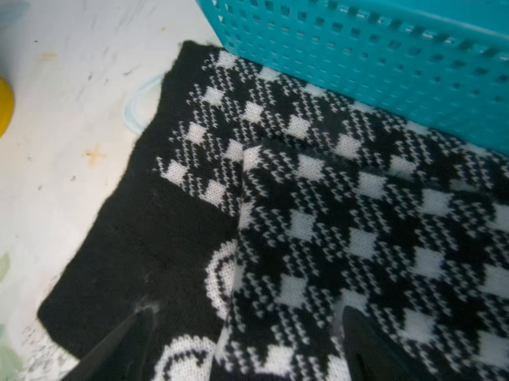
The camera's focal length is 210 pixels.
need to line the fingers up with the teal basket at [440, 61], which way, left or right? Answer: right
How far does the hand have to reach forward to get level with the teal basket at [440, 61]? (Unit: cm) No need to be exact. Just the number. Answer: 8
